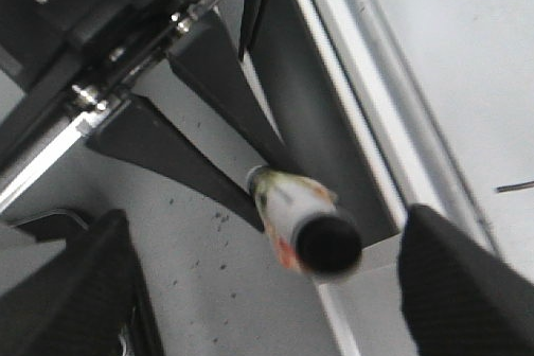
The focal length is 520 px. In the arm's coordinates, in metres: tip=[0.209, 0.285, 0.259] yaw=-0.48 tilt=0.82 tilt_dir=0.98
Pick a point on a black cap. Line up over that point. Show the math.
Black cap: at (327, 243)
Spot straight below the gripper: (218, 349)
Error right in the image ≈ 0.014 m
Error up in the image ≈ 0.003 m
Image right, in the arm's axes = (cos(yaw), sin(yaw)) = (cos(-0.48), sin(-0.48)) = (0.887, -0.462)
Image up, in the arm's axes = (-sin(yaw), cos(yaw)) = (0.462, 0.887)
Move = error right × image right + error up × image up = 0.014 × (0.887, -0.462) + 0.003 × (0.462, 0.887) = (0.014, -0.004) m
Goal = tip + move = (0.209, 0.285) + (0.014, -0.004) = (0.223, 0.281) m
Distance to move = √(0.014² + (-0.004)²) = 0.015 m
Already lined up (within 0.02 m)? 0.015 < 0.02, so yes
